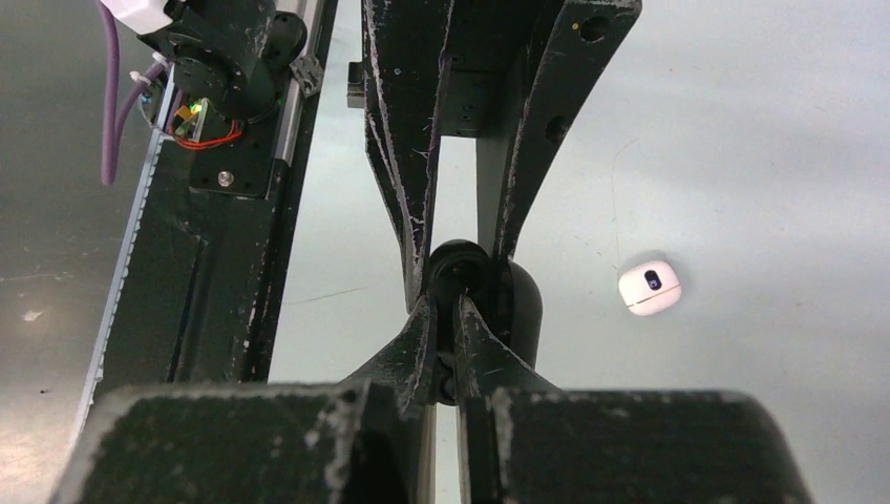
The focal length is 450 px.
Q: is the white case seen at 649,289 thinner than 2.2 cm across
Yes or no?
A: no
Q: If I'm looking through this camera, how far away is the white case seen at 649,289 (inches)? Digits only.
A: 16.0
